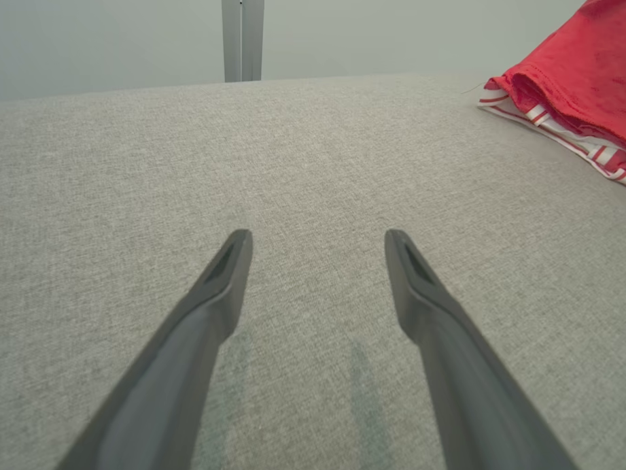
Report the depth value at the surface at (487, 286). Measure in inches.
Maybe 7 in.

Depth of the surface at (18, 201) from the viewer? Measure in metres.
About 0.16 m.

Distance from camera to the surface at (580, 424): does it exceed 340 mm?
No.

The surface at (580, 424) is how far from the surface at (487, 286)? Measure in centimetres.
They're about 7 cm apart.

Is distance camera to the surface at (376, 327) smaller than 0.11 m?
No.

